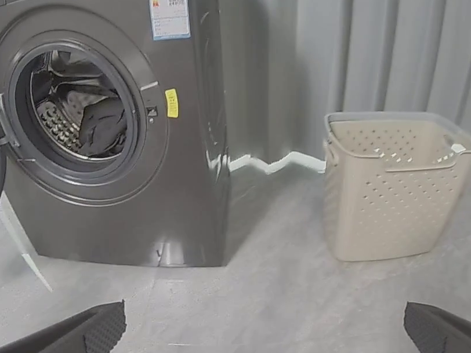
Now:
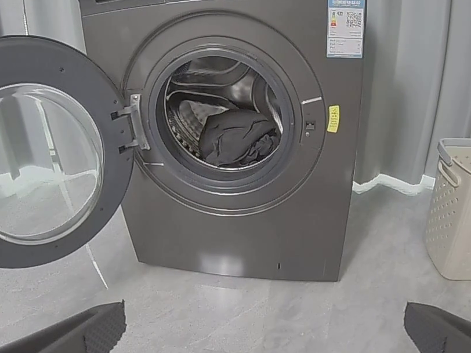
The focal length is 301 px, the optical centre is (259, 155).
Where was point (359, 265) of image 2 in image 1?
[250, 248]
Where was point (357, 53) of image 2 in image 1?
[184, 32]
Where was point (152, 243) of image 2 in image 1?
[42, 236]
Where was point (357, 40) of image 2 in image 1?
[183, 19]
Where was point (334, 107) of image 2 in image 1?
[171, 91]
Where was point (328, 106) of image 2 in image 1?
[164, 90]
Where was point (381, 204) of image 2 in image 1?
[287, 184]
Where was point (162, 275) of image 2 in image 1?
[59, 266]
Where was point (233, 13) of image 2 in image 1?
[63, 6]
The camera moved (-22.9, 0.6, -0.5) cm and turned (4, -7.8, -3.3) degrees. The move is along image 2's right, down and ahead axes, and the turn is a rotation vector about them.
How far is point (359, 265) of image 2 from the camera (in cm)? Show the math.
Same point in image 1: (250, 248)
Lens distortion: too large to triangulate
Depth ≈ 84.4 cm
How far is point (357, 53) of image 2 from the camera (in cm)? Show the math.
Same point in image 1: (184, 32)
Lens distortion: too large to triangulate
Depth ≈ 52.4 cm
